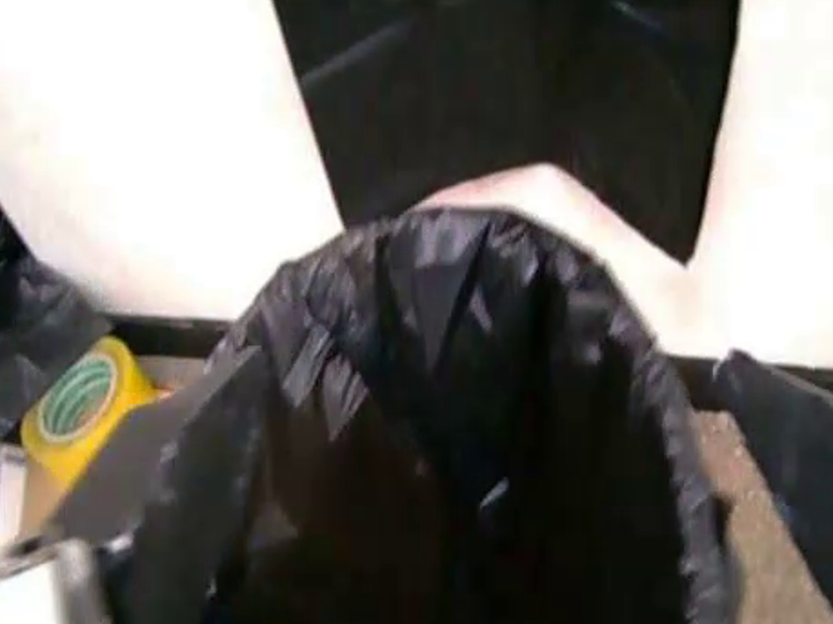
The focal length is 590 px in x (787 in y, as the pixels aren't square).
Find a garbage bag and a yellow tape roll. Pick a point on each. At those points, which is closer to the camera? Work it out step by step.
Garbage bag: at (462, 51), depth ≈ 38.2 cm
Yellow tape roll: at (66, 428), depth ≈ 61.1 cm
Comparison: 38.2 < 61.1
Closer to the camera: garbage bag
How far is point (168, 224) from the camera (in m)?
0.62
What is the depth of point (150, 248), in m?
0.65
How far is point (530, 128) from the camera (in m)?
0.43
